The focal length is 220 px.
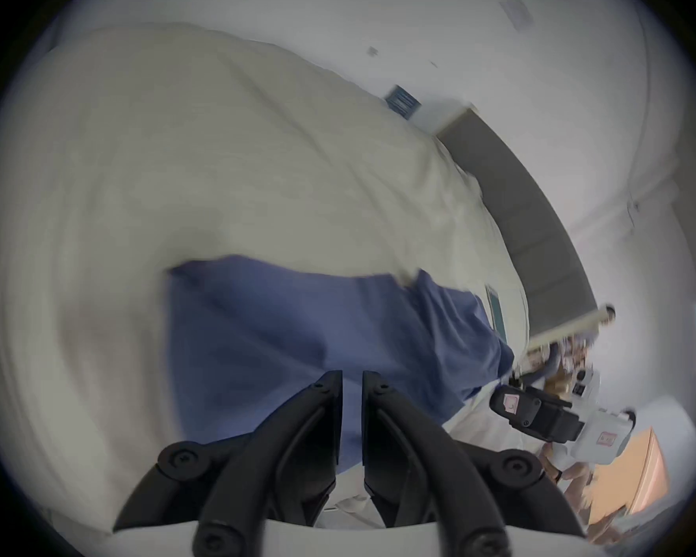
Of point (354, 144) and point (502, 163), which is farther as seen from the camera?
point (502, 163)

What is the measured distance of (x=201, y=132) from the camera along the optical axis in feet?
0.598

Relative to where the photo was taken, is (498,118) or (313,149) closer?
(313,149)

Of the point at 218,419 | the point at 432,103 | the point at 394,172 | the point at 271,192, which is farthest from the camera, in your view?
the point at 432,103

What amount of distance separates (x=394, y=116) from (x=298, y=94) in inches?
23.41

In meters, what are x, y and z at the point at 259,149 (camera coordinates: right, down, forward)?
(-0.106, -0.154, 0.226)

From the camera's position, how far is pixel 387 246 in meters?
0.300

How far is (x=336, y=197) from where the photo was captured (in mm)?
274

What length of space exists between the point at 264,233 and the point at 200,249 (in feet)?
0.198

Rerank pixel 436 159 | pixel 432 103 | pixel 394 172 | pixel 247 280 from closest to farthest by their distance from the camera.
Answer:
pixel 247 280
pixel 394 172
pixel 436 159
pixel 432 103

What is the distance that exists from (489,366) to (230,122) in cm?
46.8

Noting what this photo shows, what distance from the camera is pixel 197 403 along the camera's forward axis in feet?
0.357

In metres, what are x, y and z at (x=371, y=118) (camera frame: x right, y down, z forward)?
(0.063, -0.456, 0.531)

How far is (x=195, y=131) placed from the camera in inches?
6.99

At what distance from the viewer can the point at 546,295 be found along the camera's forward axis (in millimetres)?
604

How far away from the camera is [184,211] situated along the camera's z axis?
0.491 feet

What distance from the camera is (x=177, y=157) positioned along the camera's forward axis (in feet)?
0.514

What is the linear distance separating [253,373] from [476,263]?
22.16 inches

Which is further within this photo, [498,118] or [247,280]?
[498,118]

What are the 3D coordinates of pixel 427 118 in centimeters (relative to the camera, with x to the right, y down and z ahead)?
(44.1, -91.5, 100.5)

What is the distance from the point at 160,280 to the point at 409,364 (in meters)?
0.228

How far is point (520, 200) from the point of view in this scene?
2.283 ft

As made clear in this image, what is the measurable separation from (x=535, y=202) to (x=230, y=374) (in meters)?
1.040
